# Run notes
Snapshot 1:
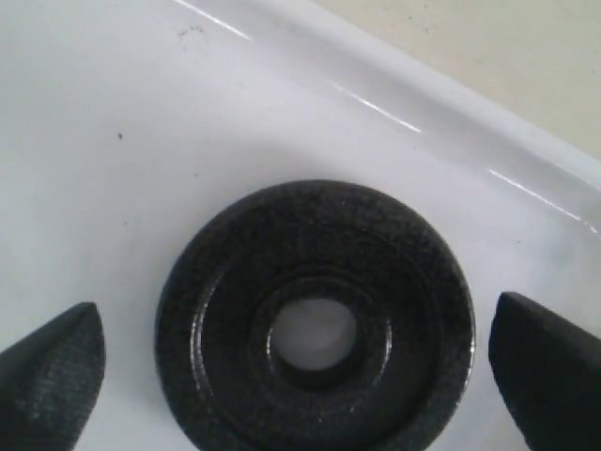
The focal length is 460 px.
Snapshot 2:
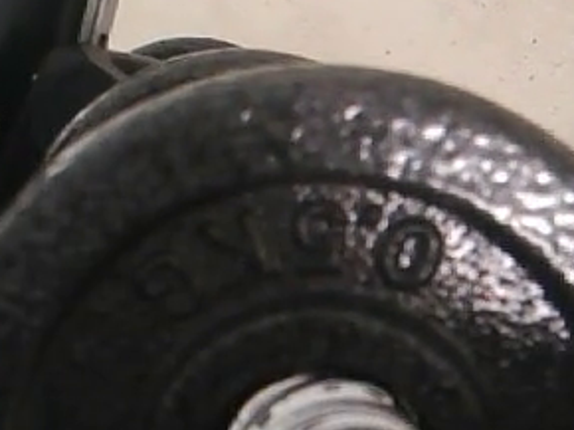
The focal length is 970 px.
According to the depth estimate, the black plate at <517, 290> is 0.101 m from the camera.
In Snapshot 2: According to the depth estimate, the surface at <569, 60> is 0.295 m from the camera.
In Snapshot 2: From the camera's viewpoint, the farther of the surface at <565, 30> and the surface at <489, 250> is the surface at <565, 30>.
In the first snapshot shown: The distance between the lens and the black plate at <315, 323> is 0.145 m.
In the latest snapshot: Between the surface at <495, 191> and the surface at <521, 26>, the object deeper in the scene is the surface at <521, 26>.
